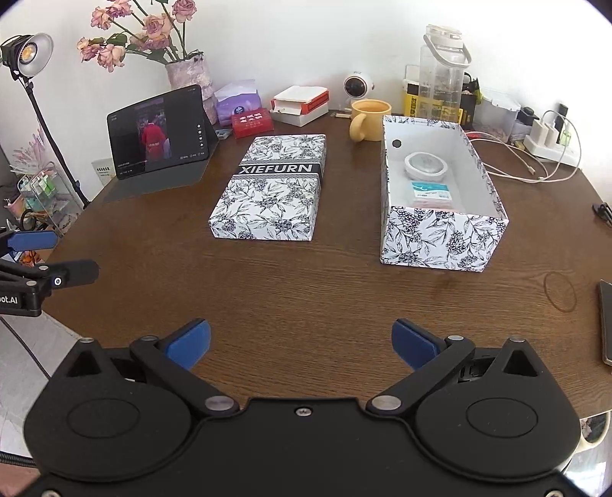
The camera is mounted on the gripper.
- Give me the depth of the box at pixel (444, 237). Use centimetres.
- Estimated at 30.9 centimetres.
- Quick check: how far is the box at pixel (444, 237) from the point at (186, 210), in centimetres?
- The distance is about 43.7 centimetres.
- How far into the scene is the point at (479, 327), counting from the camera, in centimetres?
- Depth: 29.1 centimetres.
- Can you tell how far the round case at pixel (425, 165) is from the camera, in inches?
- Estimated at 18.3 inches.
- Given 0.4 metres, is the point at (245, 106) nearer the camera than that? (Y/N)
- N
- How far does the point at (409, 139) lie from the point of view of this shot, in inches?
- Close to 19.2 inches.
